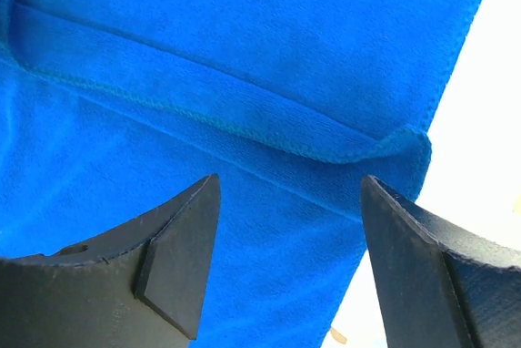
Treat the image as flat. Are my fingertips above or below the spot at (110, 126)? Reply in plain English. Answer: The fingertips appear below the spot at (110, 126) in the image.
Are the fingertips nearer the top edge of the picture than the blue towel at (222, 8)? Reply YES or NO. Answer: NO.
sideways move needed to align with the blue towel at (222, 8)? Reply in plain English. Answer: From here, 0.034 metres left.
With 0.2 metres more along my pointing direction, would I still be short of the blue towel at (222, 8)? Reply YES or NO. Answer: NO.
